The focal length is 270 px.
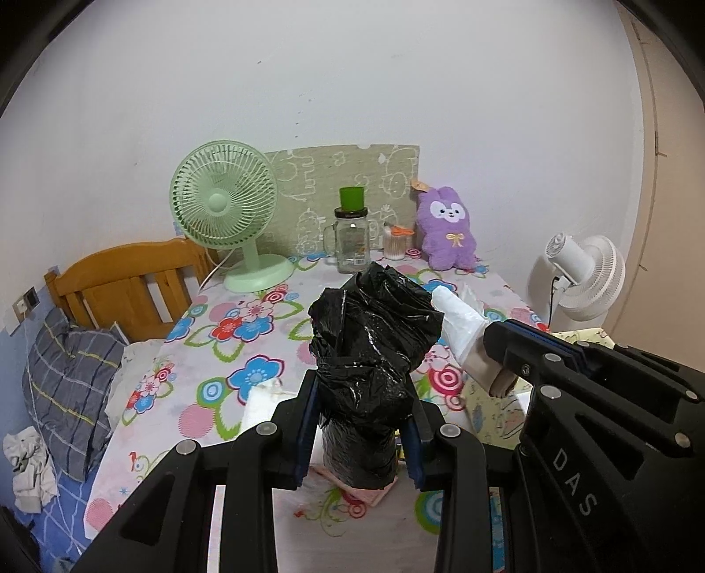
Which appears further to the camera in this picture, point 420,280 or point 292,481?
point 420,280

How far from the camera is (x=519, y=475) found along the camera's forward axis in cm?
5.5

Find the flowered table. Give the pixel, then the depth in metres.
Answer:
(247, 326), 0.450 metres

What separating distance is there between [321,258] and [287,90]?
1.473 ft

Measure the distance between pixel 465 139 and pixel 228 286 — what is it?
0.698 meters

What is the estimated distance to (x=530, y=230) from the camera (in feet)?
2.343

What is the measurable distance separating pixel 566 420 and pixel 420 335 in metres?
0.068

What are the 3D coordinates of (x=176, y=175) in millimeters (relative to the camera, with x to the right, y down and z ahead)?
(-324, -241, 370)

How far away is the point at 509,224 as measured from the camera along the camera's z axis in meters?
0.702

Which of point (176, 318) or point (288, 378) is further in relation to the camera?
point (176, 318)

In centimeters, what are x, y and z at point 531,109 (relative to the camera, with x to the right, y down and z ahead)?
(51.2, -57.9, 50.0)

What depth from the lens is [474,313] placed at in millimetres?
153

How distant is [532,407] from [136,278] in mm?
968

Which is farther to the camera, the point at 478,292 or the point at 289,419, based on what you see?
the point at 478,292

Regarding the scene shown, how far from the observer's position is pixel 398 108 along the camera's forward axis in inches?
20.66

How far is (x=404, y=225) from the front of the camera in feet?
2.281

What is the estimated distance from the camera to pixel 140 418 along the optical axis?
27.0 cm

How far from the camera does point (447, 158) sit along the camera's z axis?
0.600 m
